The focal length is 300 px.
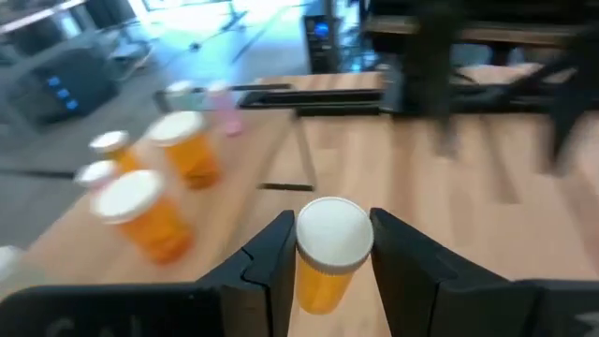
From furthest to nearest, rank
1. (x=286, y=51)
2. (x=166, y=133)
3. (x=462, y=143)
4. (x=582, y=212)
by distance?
(x=286, y=51)
(x=462, y=143)
(x=582, y=212)
(x=166, y=133)

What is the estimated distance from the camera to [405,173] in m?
0.473

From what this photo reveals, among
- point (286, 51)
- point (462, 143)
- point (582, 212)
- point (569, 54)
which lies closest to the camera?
point (569, 54)

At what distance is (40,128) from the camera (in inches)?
113.06

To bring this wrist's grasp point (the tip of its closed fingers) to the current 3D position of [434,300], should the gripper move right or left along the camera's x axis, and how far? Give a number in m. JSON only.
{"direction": "right", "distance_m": 0.017}

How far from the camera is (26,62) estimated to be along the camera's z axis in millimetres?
2709

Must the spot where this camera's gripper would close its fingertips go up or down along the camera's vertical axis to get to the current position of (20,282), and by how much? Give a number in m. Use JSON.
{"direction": "down", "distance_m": 0.055}

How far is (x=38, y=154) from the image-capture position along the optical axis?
8.296 ft

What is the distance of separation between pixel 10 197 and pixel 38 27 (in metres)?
1.680

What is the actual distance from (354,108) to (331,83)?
0.131m

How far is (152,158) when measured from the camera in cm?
35.7

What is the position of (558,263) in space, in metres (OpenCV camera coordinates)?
(0.284, 0.102, 0.332)

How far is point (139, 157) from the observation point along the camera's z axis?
363 mm

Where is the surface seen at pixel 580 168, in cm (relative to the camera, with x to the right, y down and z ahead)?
(39.1, -0.3, 42.1)

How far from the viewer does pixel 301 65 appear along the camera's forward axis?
2796 millimetres

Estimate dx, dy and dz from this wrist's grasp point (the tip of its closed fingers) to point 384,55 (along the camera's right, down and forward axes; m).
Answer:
(0.046, -0.099, 0.099)

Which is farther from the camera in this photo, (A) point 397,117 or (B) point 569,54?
(A) point 397,117

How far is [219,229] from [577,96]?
0.832 feet

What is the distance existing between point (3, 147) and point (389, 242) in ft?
12.521

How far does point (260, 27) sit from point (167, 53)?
119.6 cm

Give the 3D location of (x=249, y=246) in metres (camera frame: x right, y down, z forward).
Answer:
(-0.013, 0.019, 0.076)

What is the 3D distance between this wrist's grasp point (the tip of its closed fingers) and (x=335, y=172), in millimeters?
396

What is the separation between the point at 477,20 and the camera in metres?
0.173

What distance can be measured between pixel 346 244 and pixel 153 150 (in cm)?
34.0

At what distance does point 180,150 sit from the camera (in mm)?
272
